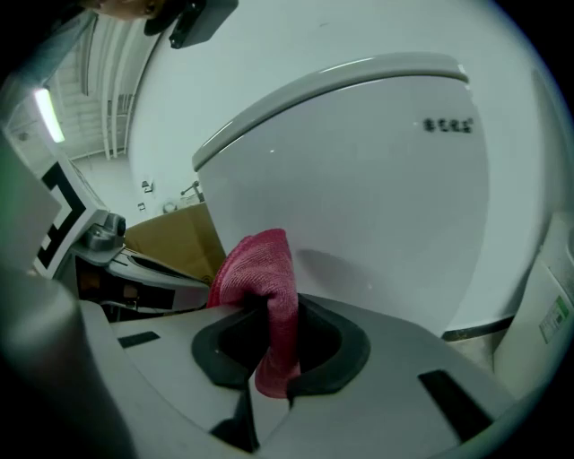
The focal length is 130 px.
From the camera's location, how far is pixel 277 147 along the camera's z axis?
0.115m

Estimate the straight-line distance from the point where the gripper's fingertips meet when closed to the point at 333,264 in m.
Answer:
0.062

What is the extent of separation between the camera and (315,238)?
13.1cm

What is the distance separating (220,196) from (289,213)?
0.375 ft

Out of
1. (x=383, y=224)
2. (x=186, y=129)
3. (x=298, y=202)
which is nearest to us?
(x=383, y=224)

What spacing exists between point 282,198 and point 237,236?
10.2 cm

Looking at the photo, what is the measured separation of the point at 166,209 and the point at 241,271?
16.20 inches

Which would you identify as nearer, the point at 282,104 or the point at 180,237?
the point at 282,104

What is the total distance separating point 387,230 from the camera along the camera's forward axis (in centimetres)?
9.4

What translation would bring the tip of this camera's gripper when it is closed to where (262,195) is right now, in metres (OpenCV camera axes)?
(-0.019, -0.086, 0.038)

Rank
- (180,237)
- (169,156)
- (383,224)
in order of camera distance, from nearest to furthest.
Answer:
(383,224), (180,237), (169,156)

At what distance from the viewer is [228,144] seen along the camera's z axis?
0.464 ft

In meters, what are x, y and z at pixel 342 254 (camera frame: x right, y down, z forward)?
(0.053, 0.026, 0.122)

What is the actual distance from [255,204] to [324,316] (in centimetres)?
13.0

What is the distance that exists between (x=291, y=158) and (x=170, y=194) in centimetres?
108.9

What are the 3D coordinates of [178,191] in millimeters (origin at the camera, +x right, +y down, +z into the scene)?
(-683, -221, 707)

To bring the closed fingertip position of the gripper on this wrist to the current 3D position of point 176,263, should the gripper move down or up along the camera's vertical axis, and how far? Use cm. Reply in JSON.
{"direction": "down", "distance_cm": 2.8}

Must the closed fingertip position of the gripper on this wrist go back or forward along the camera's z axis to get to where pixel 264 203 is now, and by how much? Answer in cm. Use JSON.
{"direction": "forward", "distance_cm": 4.1}

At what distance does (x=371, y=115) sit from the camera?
0.235 feet

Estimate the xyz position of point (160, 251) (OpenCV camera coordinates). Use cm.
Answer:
(-26.0, 5.2, 21.9)

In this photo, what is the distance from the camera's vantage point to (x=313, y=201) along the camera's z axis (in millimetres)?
118

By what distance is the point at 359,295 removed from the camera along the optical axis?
128mm

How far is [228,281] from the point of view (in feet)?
0.290

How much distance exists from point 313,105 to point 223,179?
0.449ft

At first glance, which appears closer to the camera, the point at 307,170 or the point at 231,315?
the point at 231,315

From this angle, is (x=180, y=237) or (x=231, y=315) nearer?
(x=231, y=315)

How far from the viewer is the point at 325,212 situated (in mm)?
116
